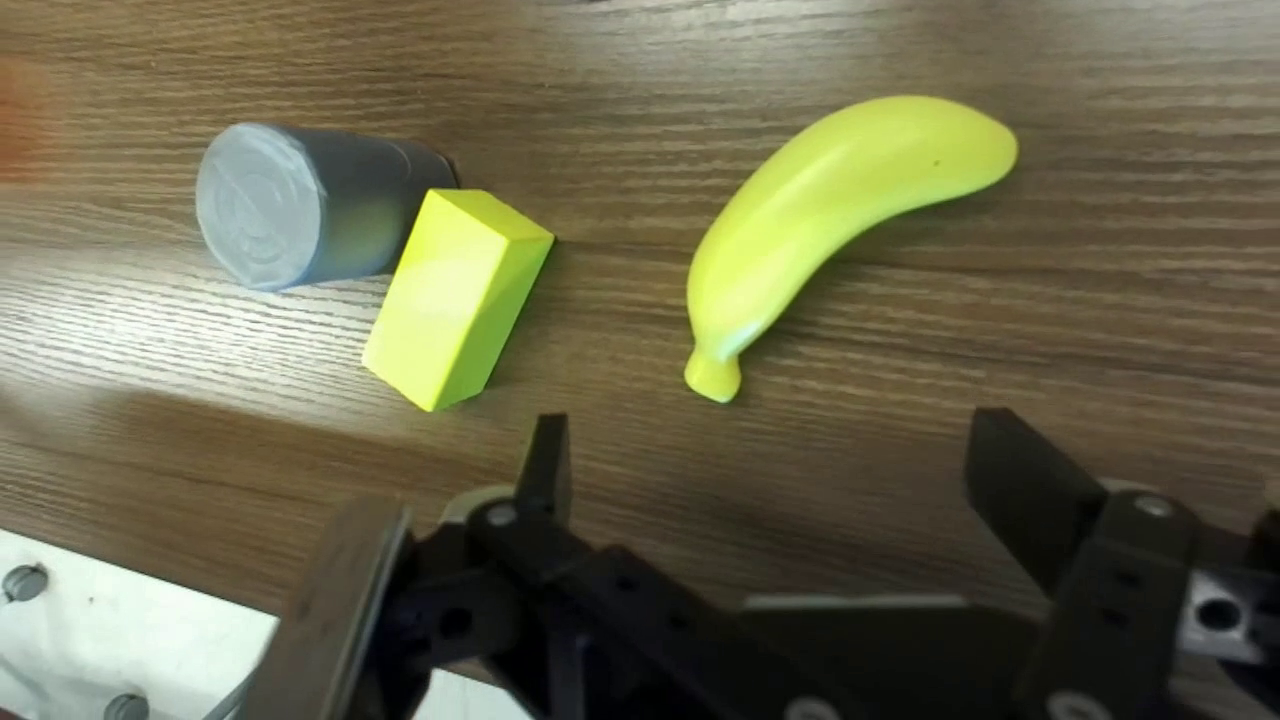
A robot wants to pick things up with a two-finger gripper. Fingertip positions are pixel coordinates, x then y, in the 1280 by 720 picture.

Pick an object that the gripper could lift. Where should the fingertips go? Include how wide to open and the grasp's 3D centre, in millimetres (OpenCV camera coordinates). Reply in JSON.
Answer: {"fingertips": [[357, 321], [403, 124]], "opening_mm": 61, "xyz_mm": [-77, -40, 215]}

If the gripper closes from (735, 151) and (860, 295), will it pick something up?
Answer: Yes

